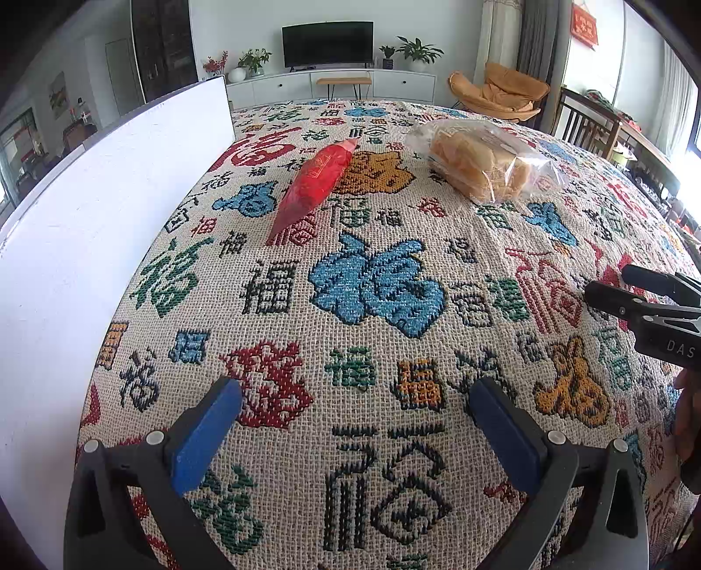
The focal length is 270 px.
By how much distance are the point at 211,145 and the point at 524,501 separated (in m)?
0.40

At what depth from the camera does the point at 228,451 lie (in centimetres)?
9.5

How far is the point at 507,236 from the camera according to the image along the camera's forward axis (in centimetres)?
17.5

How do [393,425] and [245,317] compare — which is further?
[245,317]

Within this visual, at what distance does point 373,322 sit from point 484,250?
0.310 feet

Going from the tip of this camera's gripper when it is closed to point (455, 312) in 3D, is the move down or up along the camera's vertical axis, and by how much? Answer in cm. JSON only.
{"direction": "up", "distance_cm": 2.9}

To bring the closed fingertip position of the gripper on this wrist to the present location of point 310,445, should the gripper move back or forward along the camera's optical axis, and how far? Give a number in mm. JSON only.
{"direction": "back", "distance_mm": 32}

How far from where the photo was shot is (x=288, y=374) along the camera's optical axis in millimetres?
118

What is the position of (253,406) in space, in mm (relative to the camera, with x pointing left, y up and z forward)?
(45, -46, 108)

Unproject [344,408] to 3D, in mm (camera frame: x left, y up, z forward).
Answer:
(4, -45, 109)

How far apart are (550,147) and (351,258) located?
1.618 feet

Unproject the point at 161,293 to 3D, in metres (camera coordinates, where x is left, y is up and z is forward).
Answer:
(0.127, 0.005, 0.145)

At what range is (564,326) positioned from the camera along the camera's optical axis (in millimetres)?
128

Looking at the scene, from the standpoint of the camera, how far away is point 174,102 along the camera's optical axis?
0.15 meters

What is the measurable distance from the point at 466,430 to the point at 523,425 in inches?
1.42

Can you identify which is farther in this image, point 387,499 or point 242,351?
point 242,351

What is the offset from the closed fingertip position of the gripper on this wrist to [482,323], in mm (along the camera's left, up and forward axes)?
(-68, 23, 2)

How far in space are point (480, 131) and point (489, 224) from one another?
0.297ft

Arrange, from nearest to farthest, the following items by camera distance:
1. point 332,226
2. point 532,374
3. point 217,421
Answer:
point 217,421
point 532,374
point 332,226

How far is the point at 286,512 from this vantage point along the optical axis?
81mm

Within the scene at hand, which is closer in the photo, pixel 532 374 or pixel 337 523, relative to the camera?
pixel 337 523

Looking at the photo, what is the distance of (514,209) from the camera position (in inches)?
7.96

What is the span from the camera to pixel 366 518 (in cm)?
8.1

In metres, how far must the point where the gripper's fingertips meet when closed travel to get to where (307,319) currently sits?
0.04

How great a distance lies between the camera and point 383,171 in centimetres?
22.5

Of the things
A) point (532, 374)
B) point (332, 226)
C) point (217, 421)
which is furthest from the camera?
point (332, 226)

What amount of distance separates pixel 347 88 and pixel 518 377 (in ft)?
9.10
